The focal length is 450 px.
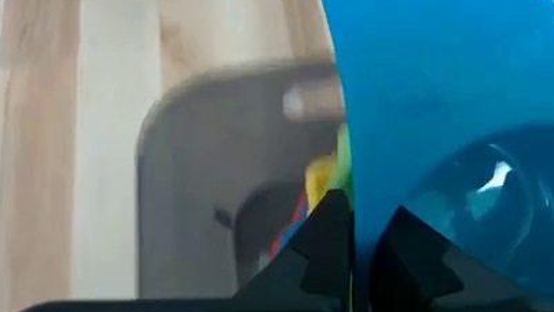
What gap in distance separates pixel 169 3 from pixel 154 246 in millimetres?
132

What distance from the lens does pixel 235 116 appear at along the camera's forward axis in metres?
0.215

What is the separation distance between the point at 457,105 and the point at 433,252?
3.4 centimetres

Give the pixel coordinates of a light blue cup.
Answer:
(474,142)

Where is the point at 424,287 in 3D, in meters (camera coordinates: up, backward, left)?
(-0.018, -0.061, -0.020)

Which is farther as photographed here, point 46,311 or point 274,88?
point 274,88

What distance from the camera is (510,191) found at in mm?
112

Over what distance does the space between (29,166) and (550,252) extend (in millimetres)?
217

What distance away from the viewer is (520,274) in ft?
0.363

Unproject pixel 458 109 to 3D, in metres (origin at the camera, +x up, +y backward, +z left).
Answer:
(0.010, -0.089, -0.038)

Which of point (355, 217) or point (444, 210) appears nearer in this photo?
point (355, 217)

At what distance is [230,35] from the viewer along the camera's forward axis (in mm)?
233

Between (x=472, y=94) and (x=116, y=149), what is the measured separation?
17.2 centimetres

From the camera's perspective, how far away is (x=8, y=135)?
8.94 inches

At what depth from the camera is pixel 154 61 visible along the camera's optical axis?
23.3 cm

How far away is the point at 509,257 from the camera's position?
0.111 metres

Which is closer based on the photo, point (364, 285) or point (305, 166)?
point (364, 285)

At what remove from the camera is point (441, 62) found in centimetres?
9.1
